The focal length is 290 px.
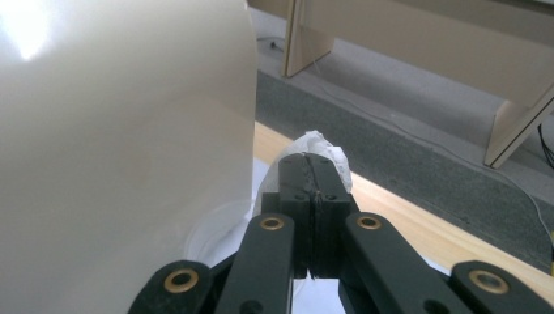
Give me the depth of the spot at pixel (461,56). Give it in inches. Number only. 45.7
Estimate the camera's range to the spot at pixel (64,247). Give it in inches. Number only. 4.7
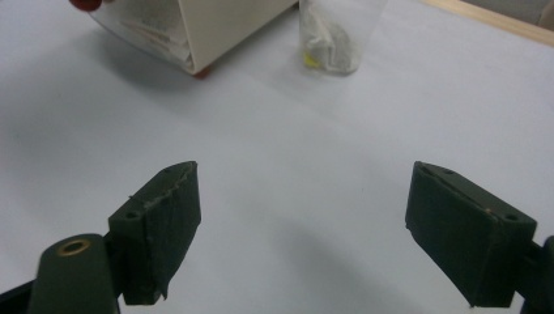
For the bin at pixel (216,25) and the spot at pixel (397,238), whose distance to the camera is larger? bin at pixel (216,25)
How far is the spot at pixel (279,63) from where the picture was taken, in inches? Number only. 8.6
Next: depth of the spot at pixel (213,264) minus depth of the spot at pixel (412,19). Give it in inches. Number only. -4.9
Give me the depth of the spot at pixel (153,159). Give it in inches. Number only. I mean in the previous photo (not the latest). 5.4
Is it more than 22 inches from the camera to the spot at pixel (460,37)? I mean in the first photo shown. yes
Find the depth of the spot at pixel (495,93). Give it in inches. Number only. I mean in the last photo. 8.4
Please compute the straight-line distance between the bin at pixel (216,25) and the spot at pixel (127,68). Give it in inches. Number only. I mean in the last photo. 3.3
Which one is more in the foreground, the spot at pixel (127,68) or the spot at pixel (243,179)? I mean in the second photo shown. spot at pixel (243,179)
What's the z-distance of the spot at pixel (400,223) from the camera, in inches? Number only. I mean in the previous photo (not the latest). 12.5
